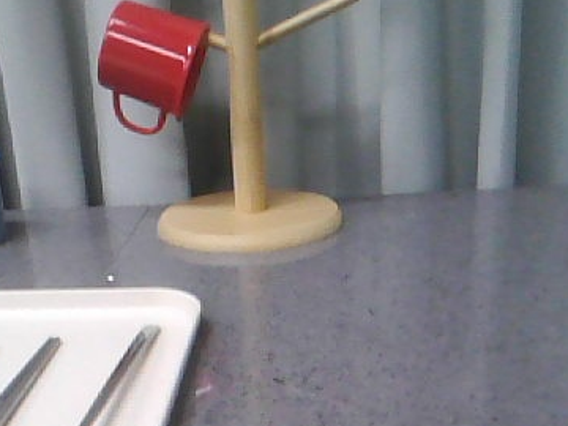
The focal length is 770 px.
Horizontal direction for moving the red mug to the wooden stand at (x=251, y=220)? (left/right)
Right.
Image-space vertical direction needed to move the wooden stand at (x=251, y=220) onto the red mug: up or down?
Up.
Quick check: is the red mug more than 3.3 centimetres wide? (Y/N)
Y.
